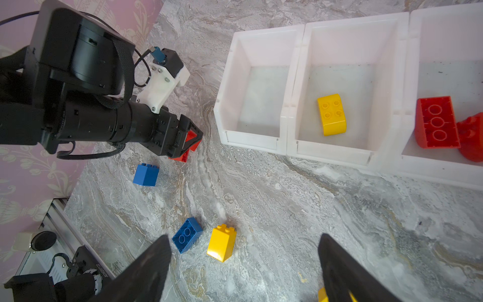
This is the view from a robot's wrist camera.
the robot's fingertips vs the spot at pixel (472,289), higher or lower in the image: Higher.
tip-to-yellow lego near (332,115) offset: 14.3 cm right / 1.0 cm up / 19.2 cm forward.
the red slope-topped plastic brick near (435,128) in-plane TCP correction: 24.6 cm right / 1.1 cm up.
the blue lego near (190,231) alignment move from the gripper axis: 9.2 cm left / 17.7 cm down.
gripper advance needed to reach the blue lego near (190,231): 14.9 cm.
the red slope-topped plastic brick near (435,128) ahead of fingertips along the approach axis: 13.7 cm.
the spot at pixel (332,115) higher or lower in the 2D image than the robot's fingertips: Higher.
